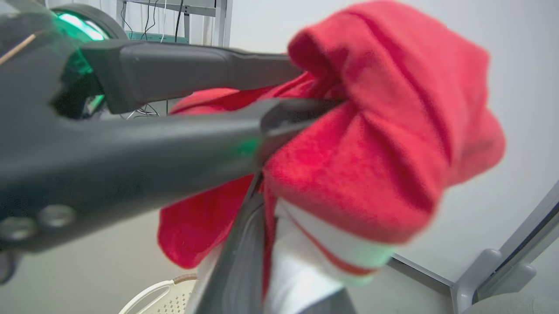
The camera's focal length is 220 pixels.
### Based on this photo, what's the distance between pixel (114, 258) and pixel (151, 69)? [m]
0.737 m.

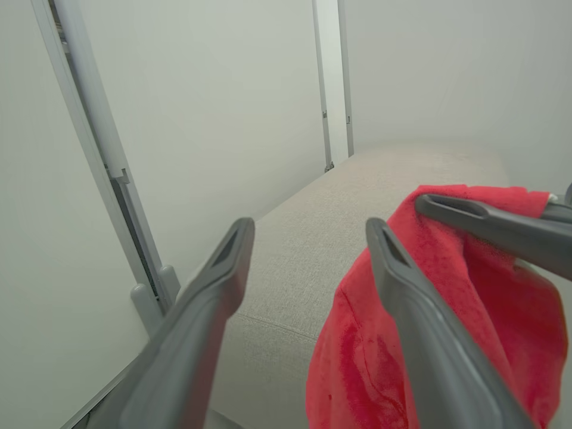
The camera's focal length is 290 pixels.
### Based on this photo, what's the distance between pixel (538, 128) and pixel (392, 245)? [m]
1.159 m.

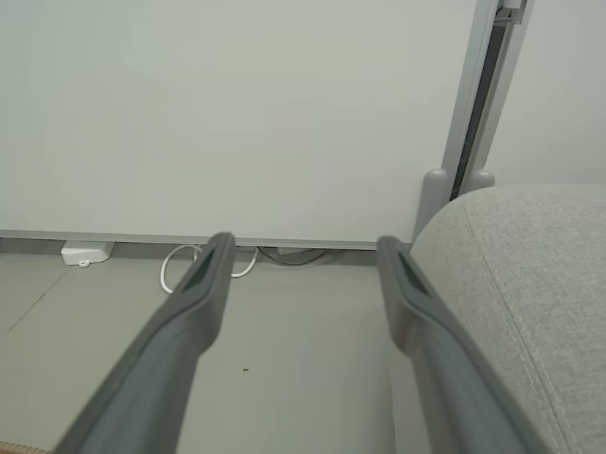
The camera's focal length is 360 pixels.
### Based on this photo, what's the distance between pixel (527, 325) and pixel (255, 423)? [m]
0.410 m.

